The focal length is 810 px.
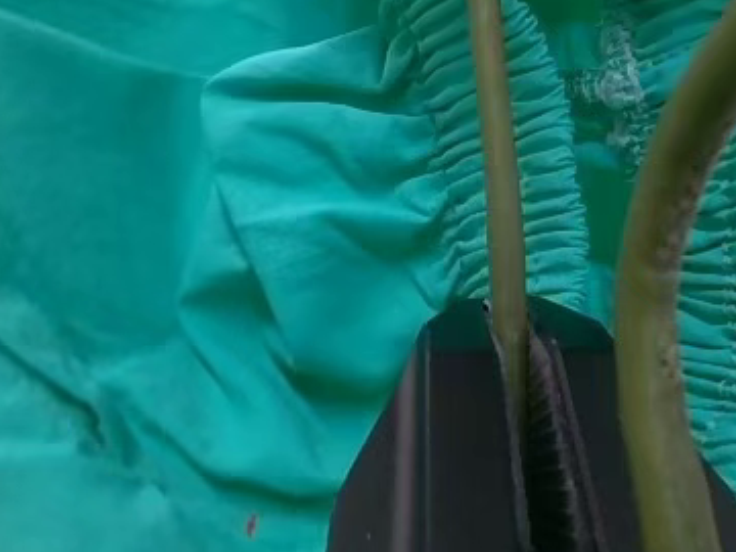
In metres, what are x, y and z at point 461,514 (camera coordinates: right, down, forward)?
(0.007, 0.018, 0.061)

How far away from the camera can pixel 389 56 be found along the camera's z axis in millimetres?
119

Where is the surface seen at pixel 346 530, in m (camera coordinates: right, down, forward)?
(-0.002, 0.020, 0.065)

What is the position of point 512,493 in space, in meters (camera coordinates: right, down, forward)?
(0.011, 0.017, 0.063)

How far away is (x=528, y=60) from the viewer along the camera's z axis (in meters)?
0.11

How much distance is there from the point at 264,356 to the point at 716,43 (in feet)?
0.25

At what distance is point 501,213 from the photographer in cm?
9.1

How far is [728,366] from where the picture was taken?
11.0 centimetres

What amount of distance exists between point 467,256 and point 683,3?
50 mm

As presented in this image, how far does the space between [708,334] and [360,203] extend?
0.172 ft

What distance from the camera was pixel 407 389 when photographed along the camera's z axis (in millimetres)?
72

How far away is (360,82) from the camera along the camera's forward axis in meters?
0.12

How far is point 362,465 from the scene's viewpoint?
2.73 inches

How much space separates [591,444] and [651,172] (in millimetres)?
23

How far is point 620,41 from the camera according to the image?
0.12m

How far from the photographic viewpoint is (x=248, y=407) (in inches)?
4.29
